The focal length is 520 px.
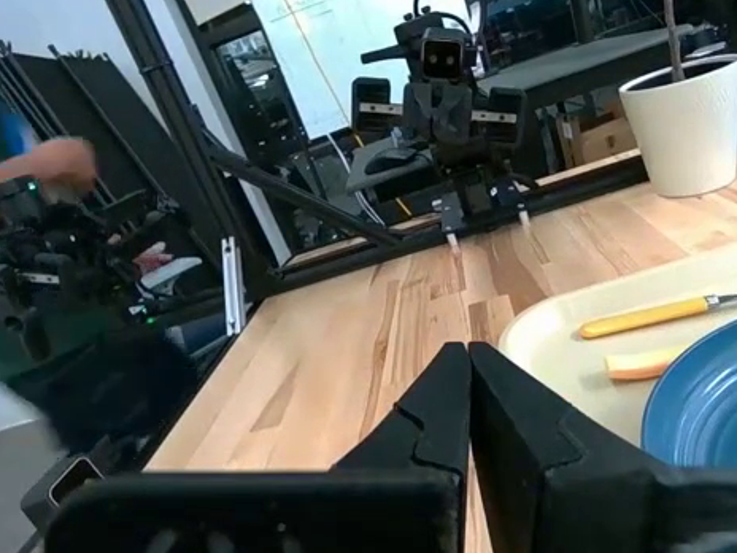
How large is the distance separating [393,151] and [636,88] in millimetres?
547

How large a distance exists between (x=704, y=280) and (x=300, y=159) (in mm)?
3326

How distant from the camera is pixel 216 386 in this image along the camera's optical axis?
598mm

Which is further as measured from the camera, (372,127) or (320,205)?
(320,205)

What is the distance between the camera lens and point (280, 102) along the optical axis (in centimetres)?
347.2

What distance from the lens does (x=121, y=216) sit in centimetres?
91.8

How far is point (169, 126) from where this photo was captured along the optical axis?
2.434 ft

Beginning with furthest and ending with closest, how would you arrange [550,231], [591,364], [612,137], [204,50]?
[204,50] > [612,137] > [550,231] > [591,364]

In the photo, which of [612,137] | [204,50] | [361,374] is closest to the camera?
[361,374]

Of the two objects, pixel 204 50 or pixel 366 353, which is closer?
pixel 366 353

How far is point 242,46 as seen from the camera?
11.179 feet

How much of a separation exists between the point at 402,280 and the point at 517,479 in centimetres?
61.7

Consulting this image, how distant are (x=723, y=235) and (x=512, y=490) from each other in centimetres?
52.4

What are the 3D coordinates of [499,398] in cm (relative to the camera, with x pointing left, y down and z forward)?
(-2.0, 1.8, 7.6)

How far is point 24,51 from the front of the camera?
2872 millimetres

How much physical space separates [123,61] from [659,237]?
356.1 cm

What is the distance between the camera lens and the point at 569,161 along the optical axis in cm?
329.2

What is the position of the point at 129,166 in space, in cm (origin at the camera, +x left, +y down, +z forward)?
(129.4, -60.5, 294.2)

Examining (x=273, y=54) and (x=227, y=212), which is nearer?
(x=227, y=212)

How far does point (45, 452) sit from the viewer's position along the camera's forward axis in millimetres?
2684

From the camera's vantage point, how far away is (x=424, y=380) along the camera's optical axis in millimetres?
84

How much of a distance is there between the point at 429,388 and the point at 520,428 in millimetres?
17

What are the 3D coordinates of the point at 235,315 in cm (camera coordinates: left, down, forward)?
(18.4, 5.5, 75.0)
